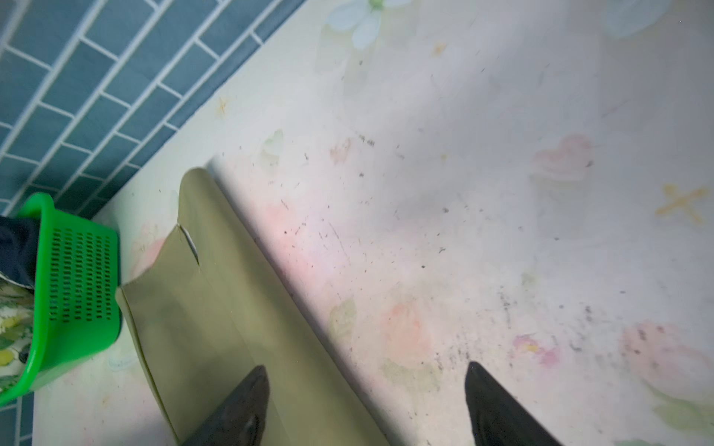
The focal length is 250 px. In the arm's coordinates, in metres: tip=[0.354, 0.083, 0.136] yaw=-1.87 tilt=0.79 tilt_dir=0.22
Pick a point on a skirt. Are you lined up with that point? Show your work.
Skirt: at (216, 309)
Where the gripper would land if lowered vertically: (430, 325)
Gap right in the image ≈ -0.258 m
Gap up in the image ≈ 0.000 m
Image right, in the arm's axes = (cos(yaw), sin(yaw)) = (cos(-1.87), sin(-1.87)) = (-0.295, -0.956)
Image up, in the arm's axes = (-sin(yaw), cos(yaw)) = (0.956, -0.295)
Move = gap right * image right + gap up * image up = -0.258 * (-0.295, -0.956) + 0.000 * (0.956, -0.295) = (0.076, 0.247) m
Target = tip + move = (0.354, 0.083) + (0.076, 0.247) = (0.430, 0.330) m
Length of the move = sqrt(0.076^2 + 0.247^2) = 0.258 m
Lined up (within 0.02 m)? 0.258 >= 0.02, so no
